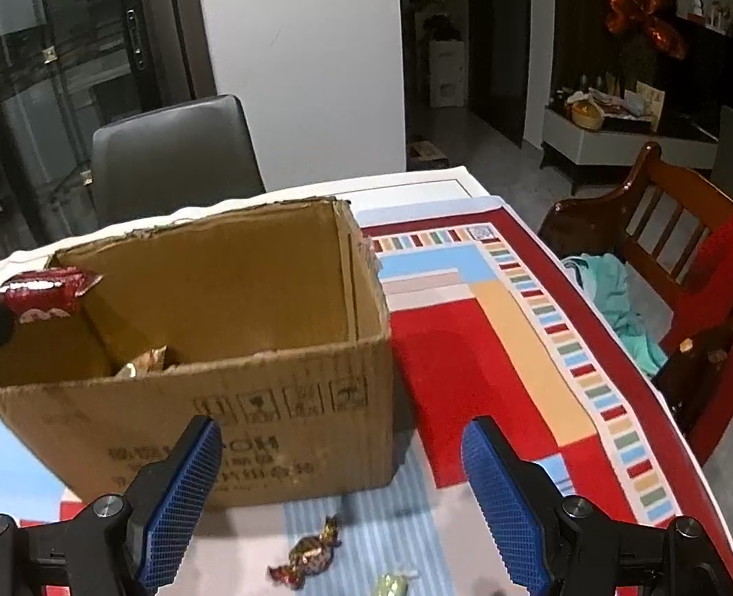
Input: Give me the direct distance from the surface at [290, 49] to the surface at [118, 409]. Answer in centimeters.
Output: 124.3
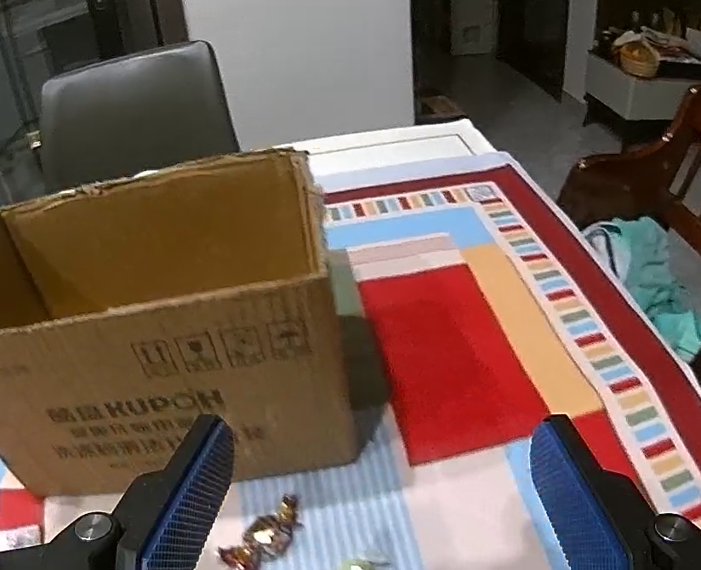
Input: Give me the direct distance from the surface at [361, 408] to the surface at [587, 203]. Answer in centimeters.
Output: 53.6
